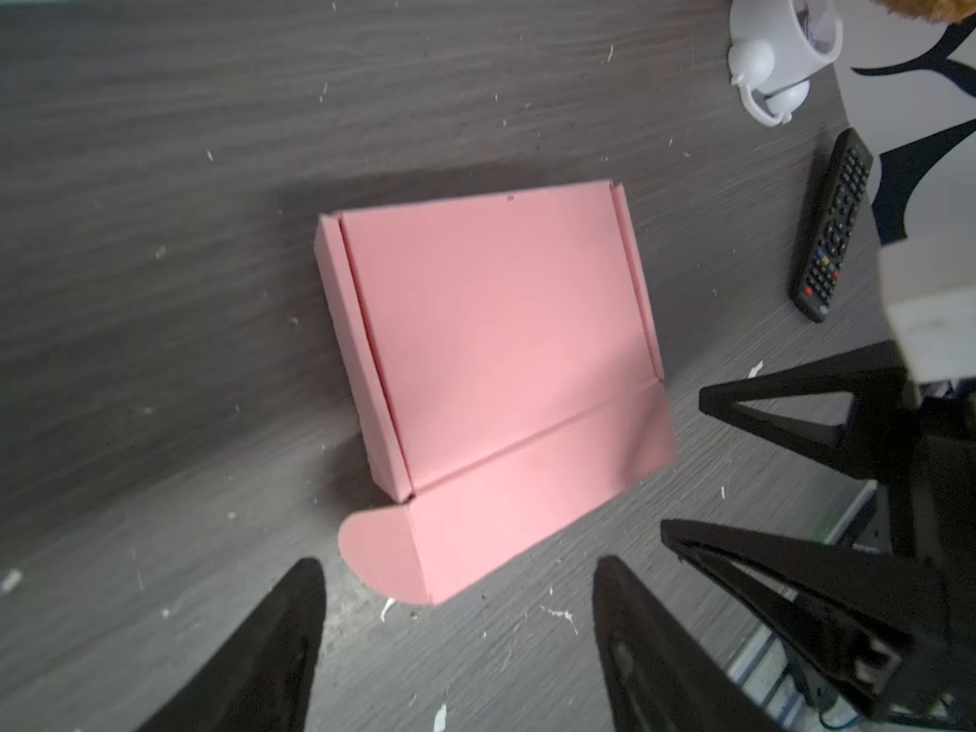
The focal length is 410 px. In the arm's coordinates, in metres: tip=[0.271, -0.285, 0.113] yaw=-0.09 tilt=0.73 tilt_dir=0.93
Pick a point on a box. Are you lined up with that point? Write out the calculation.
Box: at (486, 296)
Going straight down, the gripper lands at: (375, 517)
Offset right in the picture ~ 0.043 m
Offset up in the picture ~ 0.082 m
Picture right, in the arm's axes = (cos(yaw), sin(yaw)) = (cos(-0.09), sin(-0.09)) = (0.996, -0.090)
Picture up, in the arm's axes = (-sin(yaw), cos(yaw)) = (0.090, 0.996)
Move = offset right * picture right + offset up * picture up = 0.043 * (0.996, -0.090) + 0.082 * (0.090, 0.996) = (0.050, 0.078) m
Goal = tip + move = (0.271, -0.285) + (0.050, 0.078) = (0.321, -0.207) m
Length of the move = sqrt(0.050**2 + 0.078**2) = 0.093 m
Lined up (within 0.02 m)? 0.093 >= 0.02, so no
